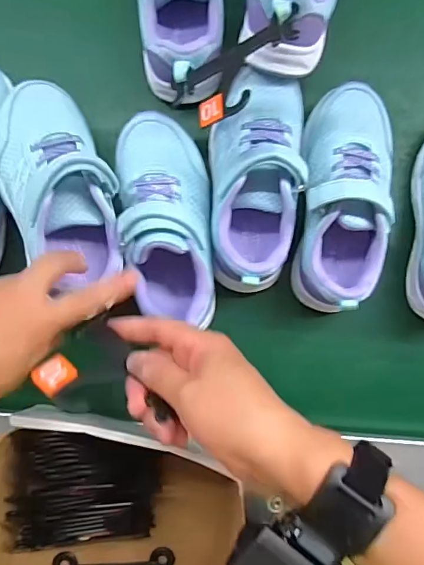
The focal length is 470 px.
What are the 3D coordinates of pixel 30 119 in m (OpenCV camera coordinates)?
(-0.139, -0.124, 0.371)

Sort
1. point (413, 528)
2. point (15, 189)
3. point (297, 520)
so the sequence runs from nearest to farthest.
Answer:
point (413, 528), point (297, 520), point (15, 189)

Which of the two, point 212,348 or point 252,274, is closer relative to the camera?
point 212,348

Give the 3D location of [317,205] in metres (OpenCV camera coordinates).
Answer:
(0.079, -0.057, 0.356)

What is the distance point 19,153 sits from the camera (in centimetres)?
36.3

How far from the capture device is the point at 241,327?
433mm

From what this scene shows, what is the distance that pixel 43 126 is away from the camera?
37.3 centimetres

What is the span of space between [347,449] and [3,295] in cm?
21.4

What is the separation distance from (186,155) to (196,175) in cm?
1.9

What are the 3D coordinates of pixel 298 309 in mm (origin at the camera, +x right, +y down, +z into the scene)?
(80, 26, 431)

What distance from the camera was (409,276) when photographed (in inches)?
16.67

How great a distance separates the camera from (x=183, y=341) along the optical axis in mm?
286

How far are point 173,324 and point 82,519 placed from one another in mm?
169

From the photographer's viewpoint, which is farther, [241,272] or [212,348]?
[241,272]

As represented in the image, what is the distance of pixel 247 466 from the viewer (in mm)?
250

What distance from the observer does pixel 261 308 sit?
431 millimetres

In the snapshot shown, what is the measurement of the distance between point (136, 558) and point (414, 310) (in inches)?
13.04

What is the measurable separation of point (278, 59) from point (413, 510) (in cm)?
32.7

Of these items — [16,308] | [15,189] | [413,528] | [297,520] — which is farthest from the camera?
[15,189]

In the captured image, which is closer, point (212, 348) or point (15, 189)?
point (212, 348)

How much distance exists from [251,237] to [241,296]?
0.055 metres

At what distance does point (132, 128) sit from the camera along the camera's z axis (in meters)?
0.397

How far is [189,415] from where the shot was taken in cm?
25.8
